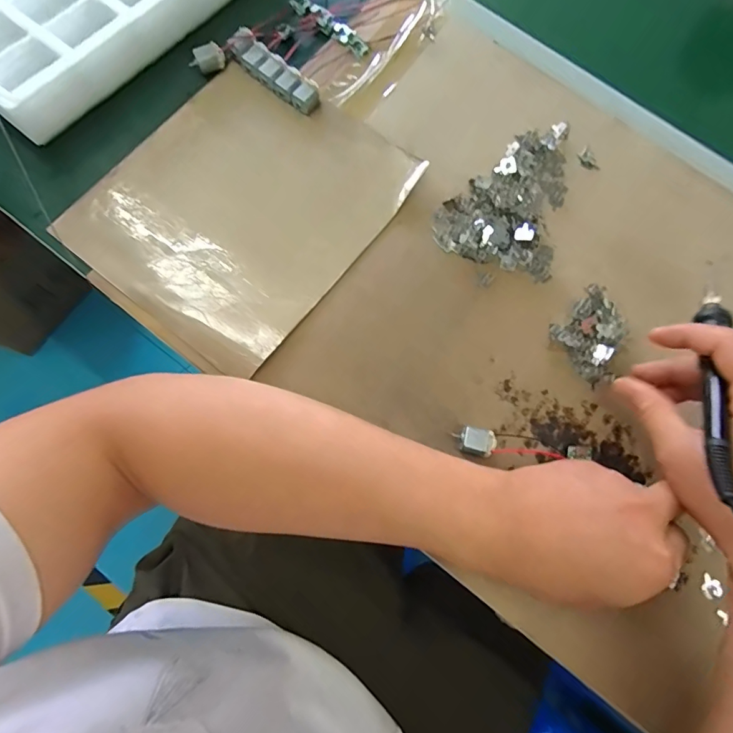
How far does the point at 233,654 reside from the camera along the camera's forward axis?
12.26 inches

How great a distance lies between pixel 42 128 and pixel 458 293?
0.361m

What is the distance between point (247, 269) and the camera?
35.8 centimetres

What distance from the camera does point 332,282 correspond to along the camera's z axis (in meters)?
0.359

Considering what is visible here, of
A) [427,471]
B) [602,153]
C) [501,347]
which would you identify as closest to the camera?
[427,471]

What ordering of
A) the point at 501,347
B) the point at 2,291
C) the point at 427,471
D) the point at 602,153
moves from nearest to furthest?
the point at 427,471, the point at 501,347, the point at 602,153, the point at 2,291

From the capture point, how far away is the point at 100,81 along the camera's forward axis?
37.1cm

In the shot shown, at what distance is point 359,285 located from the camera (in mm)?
361

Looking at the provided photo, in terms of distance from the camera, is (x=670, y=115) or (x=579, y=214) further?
(x=670, y=115)

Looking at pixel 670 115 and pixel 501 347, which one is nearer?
pixel 501 347

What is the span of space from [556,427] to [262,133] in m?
0.341

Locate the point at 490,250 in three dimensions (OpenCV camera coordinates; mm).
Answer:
(101, -94, 366)

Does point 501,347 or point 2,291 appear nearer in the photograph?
point 501,347

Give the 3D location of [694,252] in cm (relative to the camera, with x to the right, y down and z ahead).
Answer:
(27.3, -9.4, 37.3)

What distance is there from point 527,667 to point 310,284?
0.449 meters

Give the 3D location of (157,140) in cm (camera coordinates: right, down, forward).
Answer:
(-17.9, -19.3, 38.4)

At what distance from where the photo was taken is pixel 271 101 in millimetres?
388

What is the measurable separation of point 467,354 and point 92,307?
1.080m

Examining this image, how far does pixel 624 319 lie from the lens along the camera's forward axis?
0.356 meters

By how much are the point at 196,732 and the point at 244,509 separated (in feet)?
0.446

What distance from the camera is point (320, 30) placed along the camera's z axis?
409 millimetres

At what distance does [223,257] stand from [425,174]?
7.14 inches

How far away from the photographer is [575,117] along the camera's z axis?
0.408m
